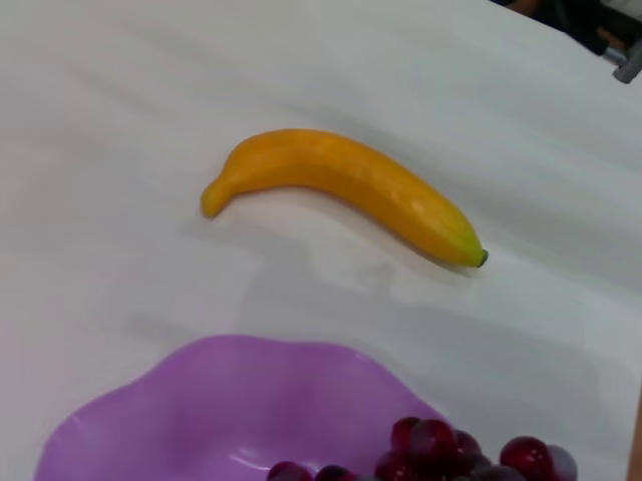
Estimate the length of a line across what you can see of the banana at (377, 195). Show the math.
True span ≈ 14.2 cm
Opposite edges: (225, 166), (461, 212)
Span in the image = √((461 - 225)² + (212 - 166)²) = 240 px
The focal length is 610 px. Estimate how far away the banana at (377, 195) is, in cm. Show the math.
Distance from the camera = focal length × true span / span in the image = 610 × 14.2 / 240 = 36.1 cm
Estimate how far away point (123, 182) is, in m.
0.368
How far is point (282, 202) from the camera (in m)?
0.380
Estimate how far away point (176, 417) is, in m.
0.276
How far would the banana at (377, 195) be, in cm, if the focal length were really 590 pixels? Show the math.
Distance from the camera = focal length × true span / span in the image = 590 × 14.2 / 240 = 34.9 cm
